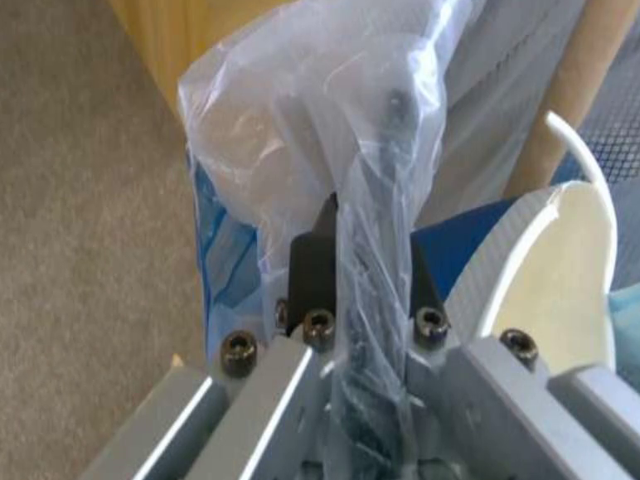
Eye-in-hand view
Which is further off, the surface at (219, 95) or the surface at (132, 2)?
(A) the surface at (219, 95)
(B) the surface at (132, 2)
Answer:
B
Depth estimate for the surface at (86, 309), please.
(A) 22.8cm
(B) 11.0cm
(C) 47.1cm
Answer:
C
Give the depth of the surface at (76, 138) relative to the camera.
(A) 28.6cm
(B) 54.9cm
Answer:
B
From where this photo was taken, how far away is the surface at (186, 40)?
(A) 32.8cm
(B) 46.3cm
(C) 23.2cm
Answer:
B
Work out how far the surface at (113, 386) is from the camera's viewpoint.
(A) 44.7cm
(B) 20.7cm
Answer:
A
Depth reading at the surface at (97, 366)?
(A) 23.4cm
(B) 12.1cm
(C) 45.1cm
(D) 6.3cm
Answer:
C
